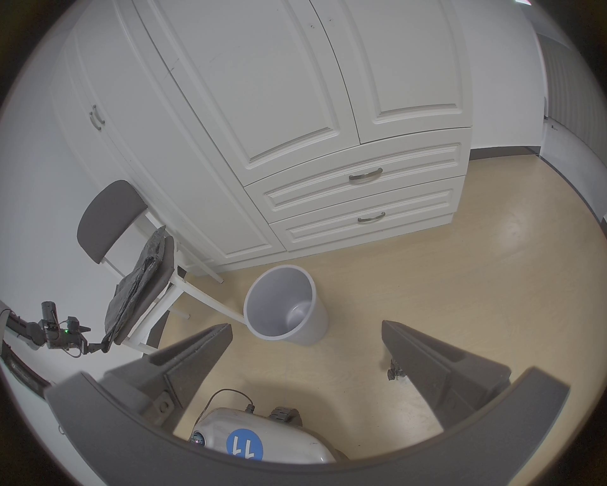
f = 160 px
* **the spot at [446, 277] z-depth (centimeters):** 48.7
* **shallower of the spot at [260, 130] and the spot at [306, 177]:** spot at [260, 130]
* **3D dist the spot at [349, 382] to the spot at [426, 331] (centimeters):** 30.0
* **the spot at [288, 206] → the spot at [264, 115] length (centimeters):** 31.2
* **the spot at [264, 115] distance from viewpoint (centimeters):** 35.9
